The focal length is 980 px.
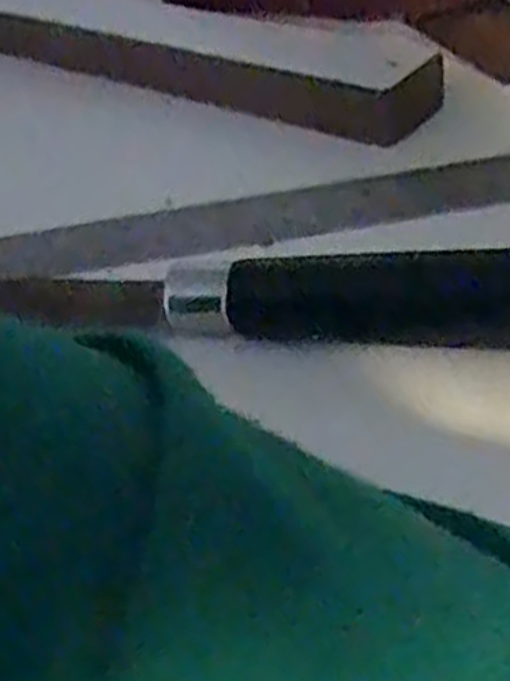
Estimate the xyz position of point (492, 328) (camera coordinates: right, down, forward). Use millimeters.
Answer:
(58, -3, 239)

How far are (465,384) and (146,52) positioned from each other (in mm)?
218

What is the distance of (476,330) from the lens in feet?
0.790

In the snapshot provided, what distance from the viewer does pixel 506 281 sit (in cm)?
23.8

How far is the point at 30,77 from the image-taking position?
45.1 centimetres

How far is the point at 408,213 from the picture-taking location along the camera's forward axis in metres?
0.301

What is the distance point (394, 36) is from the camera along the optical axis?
0.340 metres

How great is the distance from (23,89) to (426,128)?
21.3 cm

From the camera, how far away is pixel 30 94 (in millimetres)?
461

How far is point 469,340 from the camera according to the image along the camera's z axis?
0.792 feet

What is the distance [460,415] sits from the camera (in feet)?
0.747

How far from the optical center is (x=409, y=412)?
0.228 meters

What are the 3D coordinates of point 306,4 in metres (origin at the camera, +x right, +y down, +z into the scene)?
(0.019, -0.125, 0.366)

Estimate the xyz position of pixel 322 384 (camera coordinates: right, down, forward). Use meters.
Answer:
(0.017, 0.011, 0.243)
